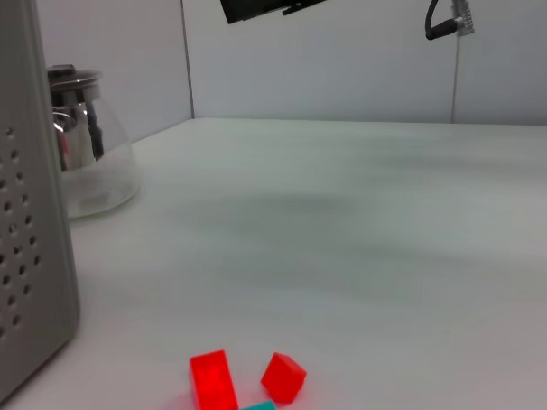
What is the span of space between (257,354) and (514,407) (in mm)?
122

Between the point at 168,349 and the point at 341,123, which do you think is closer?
the point at 168,349

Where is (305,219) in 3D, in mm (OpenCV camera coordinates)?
(27, 12, 455)

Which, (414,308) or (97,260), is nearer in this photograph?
(414,308)

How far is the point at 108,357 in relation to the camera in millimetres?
290

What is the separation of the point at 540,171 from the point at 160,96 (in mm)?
501

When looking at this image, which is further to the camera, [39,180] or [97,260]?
[97,260]

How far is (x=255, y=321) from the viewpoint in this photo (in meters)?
0.314

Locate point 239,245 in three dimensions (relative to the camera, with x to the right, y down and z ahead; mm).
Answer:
(-26, 30, 414)

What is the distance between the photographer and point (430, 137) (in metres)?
0.685

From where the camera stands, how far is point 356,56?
0.778 m

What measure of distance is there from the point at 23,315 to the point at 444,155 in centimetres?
47.8

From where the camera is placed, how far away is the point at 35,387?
0.269 m

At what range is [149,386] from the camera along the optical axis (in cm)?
26.7

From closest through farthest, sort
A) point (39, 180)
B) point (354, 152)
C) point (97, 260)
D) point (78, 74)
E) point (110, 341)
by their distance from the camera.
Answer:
point (39, 180) < point (110, 341) < point (97, 260) < point (78, 74) < point (354, 152)

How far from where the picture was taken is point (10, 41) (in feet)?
0.768

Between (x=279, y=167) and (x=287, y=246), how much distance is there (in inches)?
7.99

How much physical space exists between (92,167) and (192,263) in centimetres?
15.5

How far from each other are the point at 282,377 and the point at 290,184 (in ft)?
1.015

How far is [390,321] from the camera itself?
1.014 ft

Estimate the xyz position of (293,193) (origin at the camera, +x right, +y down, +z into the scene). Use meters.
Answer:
(0.019, -0.011, 0.517)

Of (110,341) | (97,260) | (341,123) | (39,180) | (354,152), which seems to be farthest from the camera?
(341,123)

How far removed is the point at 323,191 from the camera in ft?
1.708
